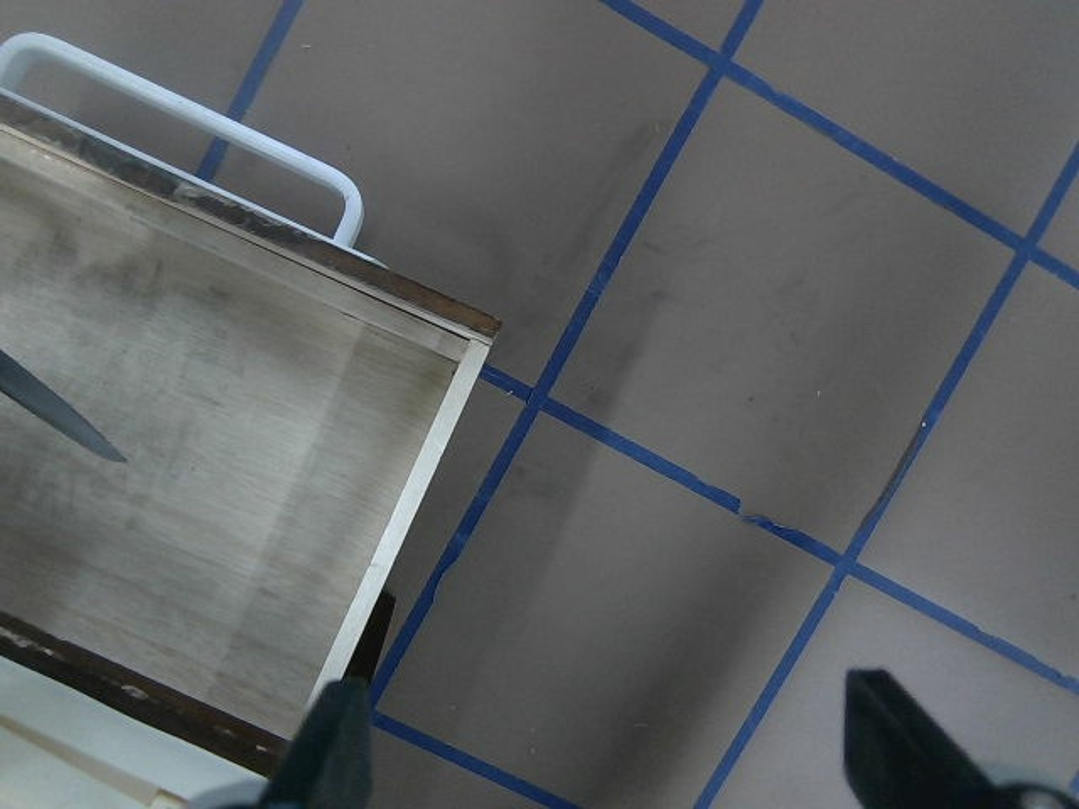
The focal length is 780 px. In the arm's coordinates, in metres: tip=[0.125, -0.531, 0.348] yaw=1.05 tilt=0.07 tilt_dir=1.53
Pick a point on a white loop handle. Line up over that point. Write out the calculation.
White loop handle: at (27, 49)
Going straight down, the gripper lands at: (531, 461)
Offset right in the image ≈ -0.220 m
Offset up in the image ≈ 0.203 m
Image right, in the arm's axes = (cos(yaw), sin(yaw)) = (cos(1.05), sin(1.05)) = (0.498, 0.867)
Image up, in the arm's axes = (-sin(yaw), cos(yaw)) = (-0.867, 0.498)
Move = offset right × image right + offset up × image up = -0.220 × (0.498, 0.867) + 0.203 × (-0.867, 0.498) = (-0.286, -0.090) m
Goal = tip + move = (0.125, -0.531) + (-0.286, -0.090) = (-0.161, -0.621) m
Distance to move = √((-0.286)² + (-0.090)²) = 0.300 m
Lined up to begin with (within 0.02 m)? 0.300 ≥ 0.02, so no
